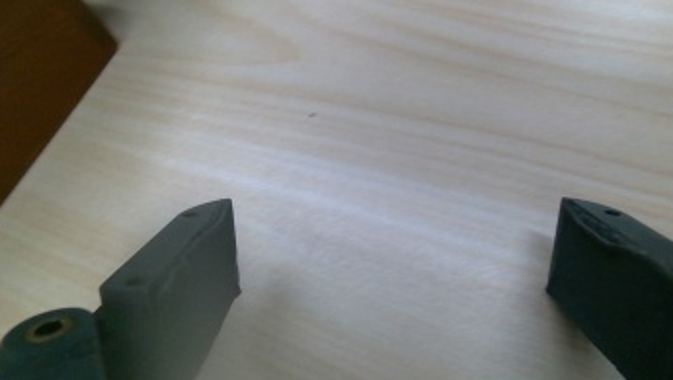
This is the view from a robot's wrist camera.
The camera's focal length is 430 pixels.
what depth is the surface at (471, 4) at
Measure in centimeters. 14.3 centimeters
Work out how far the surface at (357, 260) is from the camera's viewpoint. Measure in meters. 0.114 meters
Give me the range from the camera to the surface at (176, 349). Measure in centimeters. 6.9 centimeters
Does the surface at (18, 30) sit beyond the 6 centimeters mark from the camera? yes
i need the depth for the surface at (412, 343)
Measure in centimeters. 10.2 centimeters
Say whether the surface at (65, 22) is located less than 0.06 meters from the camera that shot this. no
